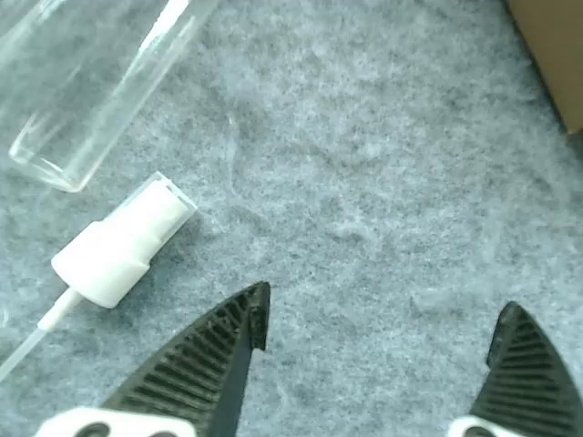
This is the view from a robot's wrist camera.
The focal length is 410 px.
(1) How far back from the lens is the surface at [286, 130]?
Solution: 14.5 cm
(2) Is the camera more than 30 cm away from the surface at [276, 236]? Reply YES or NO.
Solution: NO
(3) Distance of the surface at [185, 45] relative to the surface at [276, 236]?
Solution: 7.8 cm
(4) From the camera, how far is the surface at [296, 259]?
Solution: 13.9 cm
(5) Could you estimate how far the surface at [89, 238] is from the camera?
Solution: 11.7 cm
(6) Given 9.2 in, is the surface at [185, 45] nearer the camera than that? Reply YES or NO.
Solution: YES
